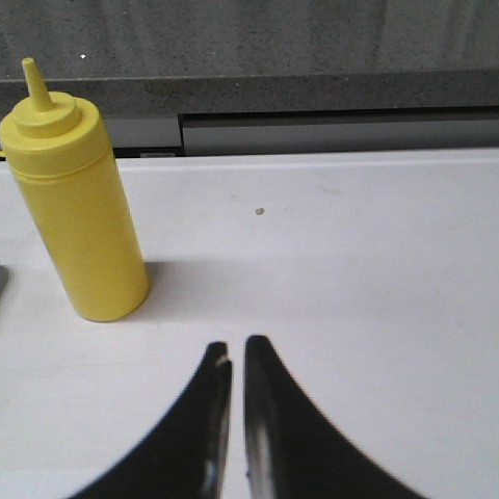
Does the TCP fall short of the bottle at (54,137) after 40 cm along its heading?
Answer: nope
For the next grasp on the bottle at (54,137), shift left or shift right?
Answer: left
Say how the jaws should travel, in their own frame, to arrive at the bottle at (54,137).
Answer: 10.8 cm to the left, then 2.1 cm up, then 19.5 cm forward
